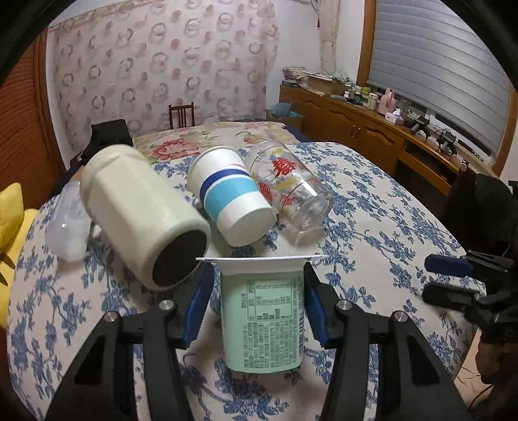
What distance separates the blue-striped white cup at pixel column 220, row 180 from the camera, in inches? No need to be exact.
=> The blue-striped white cup at pixel column 220, row 180 sits about 7 inches away.
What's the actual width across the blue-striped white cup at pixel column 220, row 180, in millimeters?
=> Maybe 50 millimeters.
